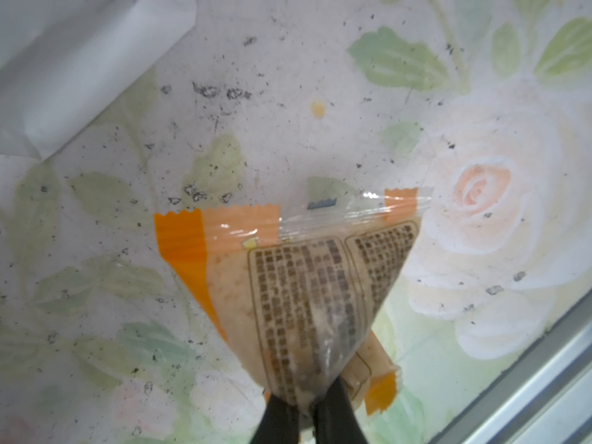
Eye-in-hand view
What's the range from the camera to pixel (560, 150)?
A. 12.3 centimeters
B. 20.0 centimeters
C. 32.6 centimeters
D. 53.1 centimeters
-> A.
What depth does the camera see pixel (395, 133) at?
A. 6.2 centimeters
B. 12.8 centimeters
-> B.
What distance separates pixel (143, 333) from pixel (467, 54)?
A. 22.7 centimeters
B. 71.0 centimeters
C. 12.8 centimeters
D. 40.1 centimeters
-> A.
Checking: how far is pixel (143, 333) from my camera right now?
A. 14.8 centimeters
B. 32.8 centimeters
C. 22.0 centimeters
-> A.
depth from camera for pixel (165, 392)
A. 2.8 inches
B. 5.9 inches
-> B.
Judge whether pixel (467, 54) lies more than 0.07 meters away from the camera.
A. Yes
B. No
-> A.
